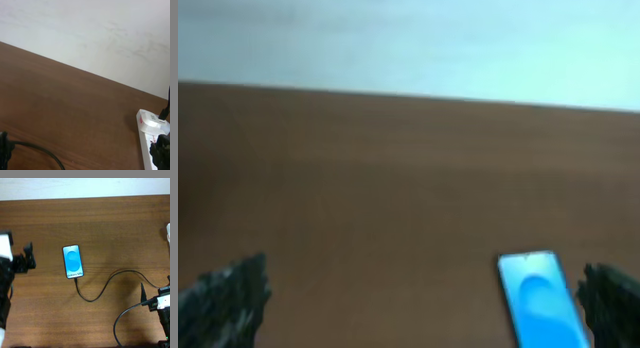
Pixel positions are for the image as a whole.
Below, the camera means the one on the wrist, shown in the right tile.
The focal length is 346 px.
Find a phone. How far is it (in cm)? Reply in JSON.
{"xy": [542, 297], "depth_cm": 38.9}
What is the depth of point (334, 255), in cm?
40.5
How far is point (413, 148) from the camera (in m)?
0.522
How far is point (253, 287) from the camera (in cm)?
8.8
